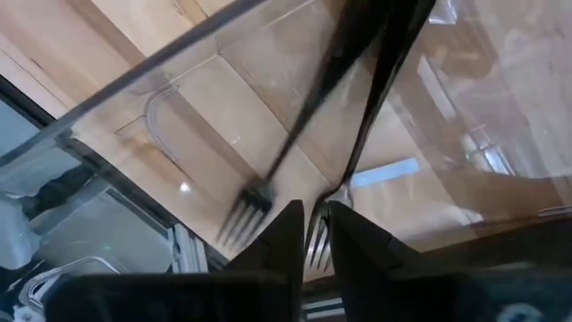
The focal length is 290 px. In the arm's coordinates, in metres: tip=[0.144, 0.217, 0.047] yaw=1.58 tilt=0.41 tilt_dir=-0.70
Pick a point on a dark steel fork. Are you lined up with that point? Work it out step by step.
Dark steel fork: at (364, 127)
Where the gripper would land: (340, 134)
Gap right in the image ≈ 0.011 m
Gap up in the image ≈ 0.006 m
Image right, in the arm's axes = (cos(yaw), sin(yaw)) = (cos(1.58), sin(1.58)) = (-0.009, 1.000)
Image up, in the arm's axes = (-sin(yaw), cos(yaw)) = (-1.000, -0.009)
Move = gap right × image right + gap up × image up = 0.011 × (-0.009, 1.000) + 0.006 × (-1.000, -0.009) = (-0.006, 0.011) m
New position = tip + move = (0.144, 0.217) + (-0.006, 0.011) = (0.138, 0.228) m
Length of the move = √((-0.006)² + 0.011²) = 0.013 m
Lined up (within 0.02 m)? 0.013 < 0.02, so yes
